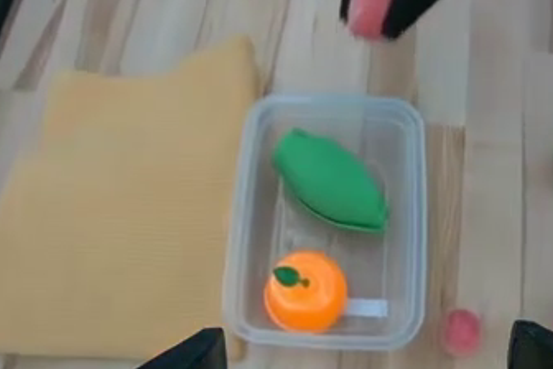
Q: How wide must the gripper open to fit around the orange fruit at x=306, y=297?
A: 0.050 metres.
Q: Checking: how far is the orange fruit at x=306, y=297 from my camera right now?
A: 0.326 metres.
